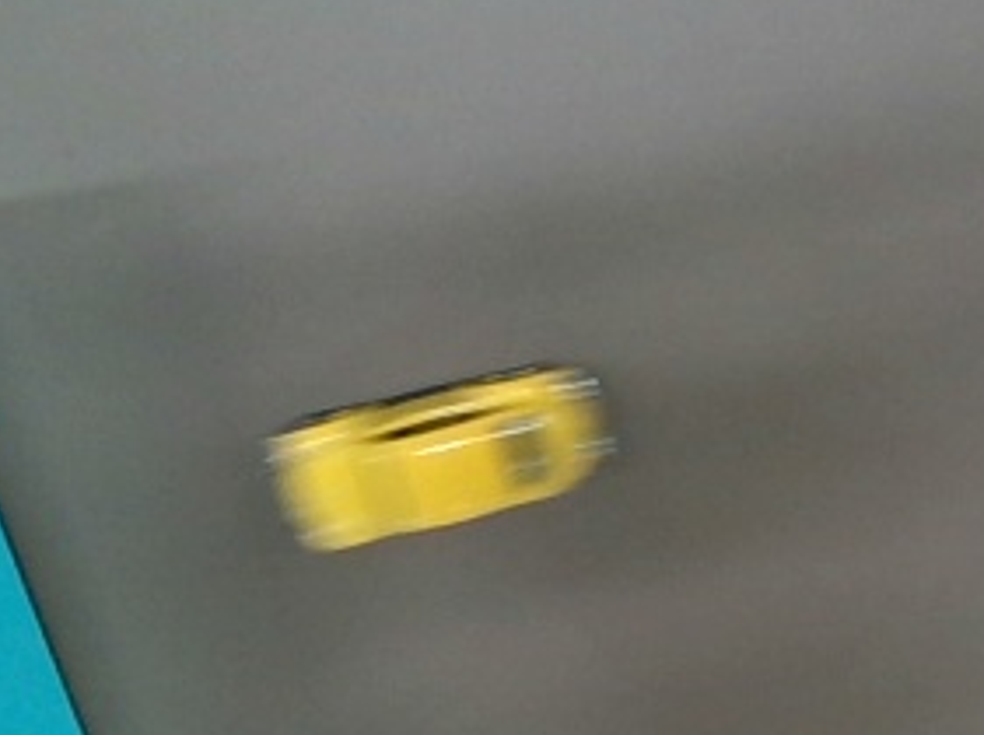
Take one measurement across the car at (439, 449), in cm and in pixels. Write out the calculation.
Actual size ~ 4.6 cm
Opposite edges: (427, 393), (456, 523)
Apparent size = sqrt((456 - 427)**2 + (523 - 393)**2) = 133 px
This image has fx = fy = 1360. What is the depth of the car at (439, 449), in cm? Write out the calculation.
Distance = focal length * actual size / apparent size = 1360 * 4.6 / 133 = 47.0 cm
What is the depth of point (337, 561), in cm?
50.5
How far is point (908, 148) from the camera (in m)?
0.468
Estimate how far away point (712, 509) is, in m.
0.506
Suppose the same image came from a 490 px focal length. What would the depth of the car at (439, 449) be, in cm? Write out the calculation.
Distance = focal length * actual size / apparent size = 490 * 4.6 / 133 = 16.9 cm
